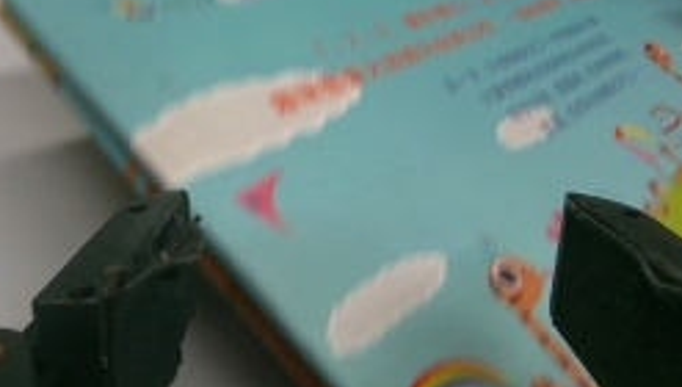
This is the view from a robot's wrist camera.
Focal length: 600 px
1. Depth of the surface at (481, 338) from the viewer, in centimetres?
10.2 cm
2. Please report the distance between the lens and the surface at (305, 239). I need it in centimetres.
10.8 cm
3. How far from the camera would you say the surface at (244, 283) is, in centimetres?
9.8 cm
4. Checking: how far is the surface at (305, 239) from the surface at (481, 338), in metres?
0.035 m
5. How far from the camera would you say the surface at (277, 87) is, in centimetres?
14.9 cm
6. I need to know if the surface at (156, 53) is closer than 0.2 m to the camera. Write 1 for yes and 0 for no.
1
